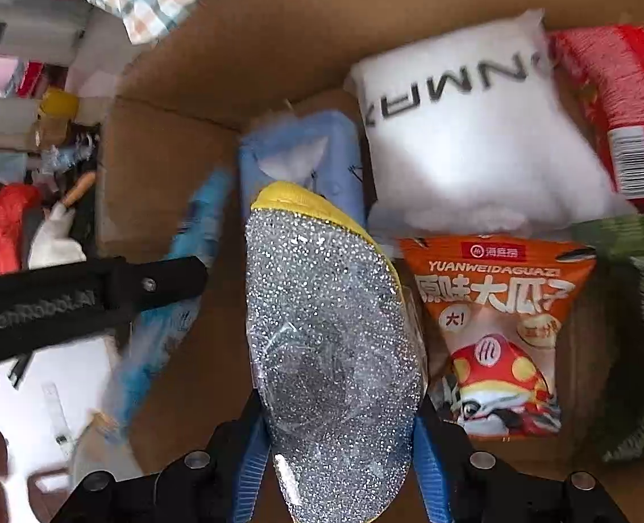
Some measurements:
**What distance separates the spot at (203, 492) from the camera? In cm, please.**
6.3

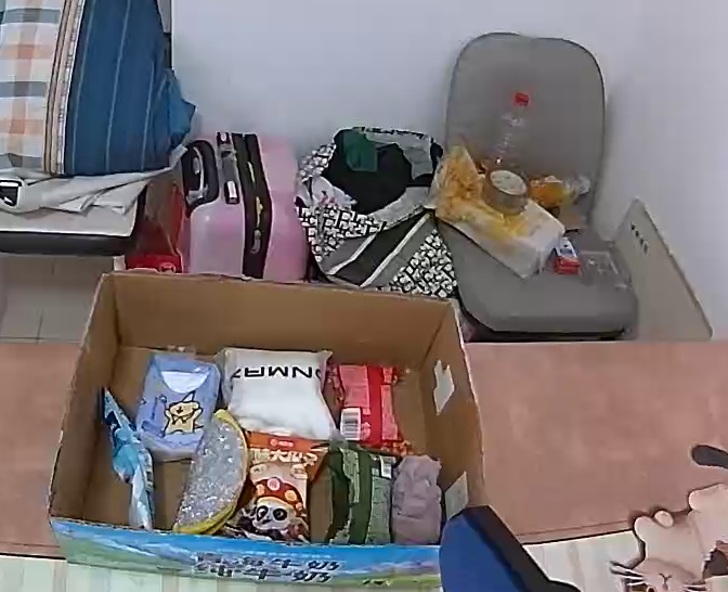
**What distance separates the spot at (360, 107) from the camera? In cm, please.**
142.0

